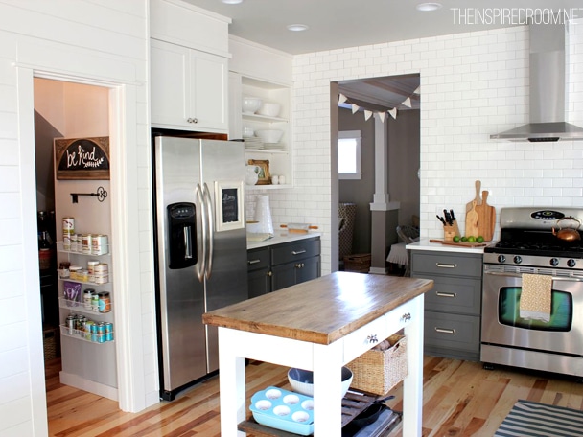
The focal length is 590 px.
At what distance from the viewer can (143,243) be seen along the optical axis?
3867 mm

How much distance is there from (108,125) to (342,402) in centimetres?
232

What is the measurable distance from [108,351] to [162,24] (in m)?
2.29

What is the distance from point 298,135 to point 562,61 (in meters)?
2.53

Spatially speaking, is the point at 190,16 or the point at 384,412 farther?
the point at 190,16

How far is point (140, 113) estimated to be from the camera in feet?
12.5

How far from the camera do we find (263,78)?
218 inches

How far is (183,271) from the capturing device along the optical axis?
13.4ft

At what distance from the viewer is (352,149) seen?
9.84 m

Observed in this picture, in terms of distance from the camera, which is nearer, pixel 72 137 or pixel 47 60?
pixel 47 60

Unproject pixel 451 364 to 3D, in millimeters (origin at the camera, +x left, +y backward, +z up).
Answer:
(-1289, -4743, -1181)

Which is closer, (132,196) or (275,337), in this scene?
(275,337)

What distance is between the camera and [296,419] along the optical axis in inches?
96.4

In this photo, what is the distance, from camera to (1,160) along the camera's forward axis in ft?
9.91

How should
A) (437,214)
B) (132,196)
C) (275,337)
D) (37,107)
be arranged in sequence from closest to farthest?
(275,337) → (132,196) → (37,107) → (437,214)

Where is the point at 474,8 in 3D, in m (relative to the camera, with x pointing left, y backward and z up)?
(-1.36, -4.37, 1.57)

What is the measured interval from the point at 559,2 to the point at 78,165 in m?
3.62

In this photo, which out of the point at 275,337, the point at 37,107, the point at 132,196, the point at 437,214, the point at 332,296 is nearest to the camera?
the point at 275,337

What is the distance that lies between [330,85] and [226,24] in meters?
1.52

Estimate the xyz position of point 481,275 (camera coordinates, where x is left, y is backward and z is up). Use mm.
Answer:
(-1514, -4674, -454)

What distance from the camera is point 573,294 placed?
4.27 m

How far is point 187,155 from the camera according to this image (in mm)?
4046

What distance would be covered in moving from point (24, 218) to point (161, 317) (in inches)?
47.8
